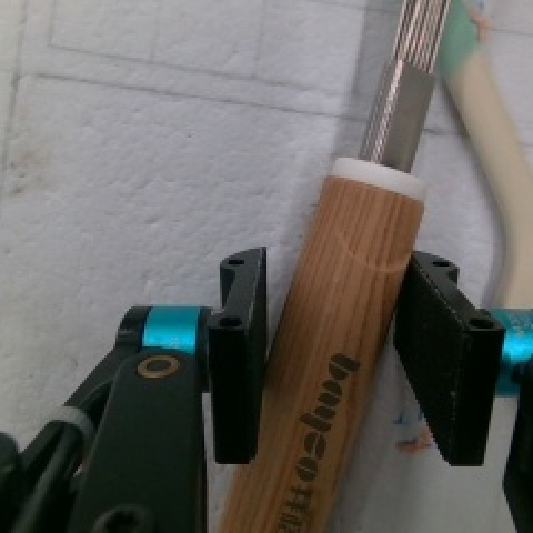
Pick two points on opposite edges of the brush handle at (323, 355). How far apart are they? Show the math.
Actual span ≈ 1.7 cm
Edges: (276, 341), (374, 370)
Span in the image = √((374 − 276)² + (370 − 341)²) = 102 px
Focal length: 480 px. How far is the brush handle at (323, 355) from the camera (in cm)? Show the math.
Distance from the camera = focal length × actual span ÷ span in the image = 480 × 1.7 ÷ 102 = 8.0 cm
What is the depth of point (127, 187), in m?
0.111
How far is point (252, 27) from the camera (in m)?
0.110
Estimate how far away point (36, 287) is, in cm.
11.1
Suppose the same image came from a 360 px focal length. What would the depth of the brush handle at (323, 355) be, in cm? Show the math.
Distance from the camera = focal length × actual span ÷ span in the image = 360 × 1.7 ÷ 102 = 6.0 cm
